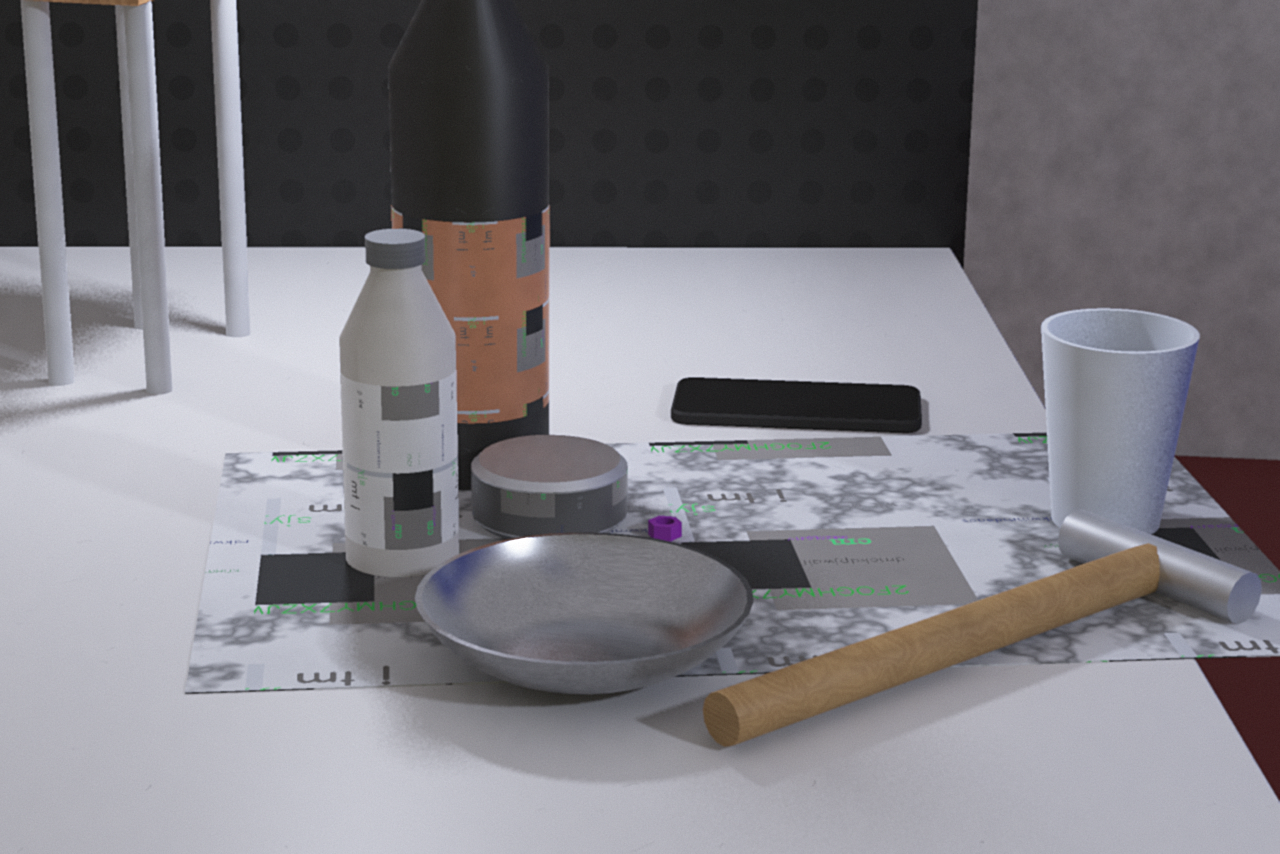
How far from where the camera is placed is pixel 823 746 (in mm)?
1074

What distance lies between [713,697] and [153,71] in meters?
0.62

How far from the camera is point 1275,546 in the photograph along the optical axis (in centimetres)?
369.4

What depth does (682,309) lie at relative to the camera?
1.72m

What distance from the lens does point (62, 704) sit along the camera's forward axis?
1107mm

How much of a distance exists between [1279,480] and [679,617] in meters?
2.97

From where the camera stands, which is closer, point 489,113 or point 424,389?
point 424,389

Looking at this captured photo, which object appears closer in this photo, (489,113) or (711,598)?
(711,598)

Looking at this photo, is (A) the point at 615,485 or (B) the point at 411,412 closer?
(B) the point at 411,412

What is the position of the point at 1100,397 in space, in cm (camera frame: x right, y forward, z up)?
(24.1, 127.6, 1.5)

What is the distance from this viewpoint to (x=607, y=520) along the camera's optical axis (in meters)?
1.30

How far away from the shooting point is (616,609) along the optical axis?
47.15 inches

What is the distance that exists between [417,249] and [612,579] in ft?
0.63

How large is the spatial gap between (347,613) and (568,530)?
141 mm

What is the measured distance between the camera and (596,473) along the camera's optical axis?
1298 mm

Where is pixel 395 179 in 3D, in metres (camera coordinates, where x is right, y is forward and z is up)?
(-0.134, 1.340, 0.136)

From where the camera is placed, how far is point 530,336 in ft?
4.46
